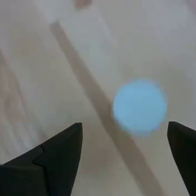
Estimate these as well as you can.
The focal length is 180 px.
Give the lateral move that would center the gripper on the pale blue bottle at column 140, row 107.

From here, 0.2 inches to the right.

To aim straight at the pale blue bottle at column 140, row 107, how far up or down in the gripper frame should the gripper travel?

That's 0.9 inches up, gripper frame.

